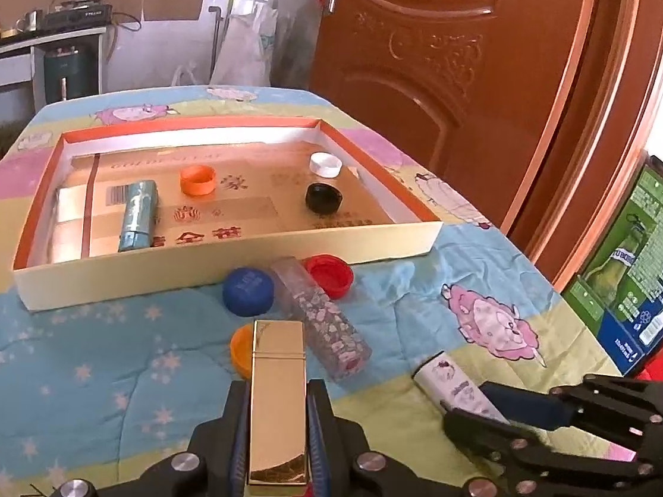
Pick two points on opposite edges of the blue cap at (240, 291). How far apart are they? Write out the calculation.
Real size ≈ 2.9 cm
Edges: (222, 291), (273, 291)
Apparent size = 273 - 222 = 51 px
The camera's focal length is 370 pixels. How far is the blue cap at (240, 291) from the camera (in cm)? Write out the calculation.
Depth = focal length × real size / apparent size = 370 × 2.9 / 51 = 21.0 cm
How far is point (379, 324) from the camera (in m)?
0.218
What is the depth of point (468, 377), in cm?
19.7
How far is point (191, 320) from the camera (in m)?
0.201
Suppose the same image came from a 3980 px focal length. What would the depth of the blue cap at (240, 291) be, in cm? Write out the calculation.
Depth = focal length × real size / apparent size = 3980 × 2.9 / 51 = 226.3 cm
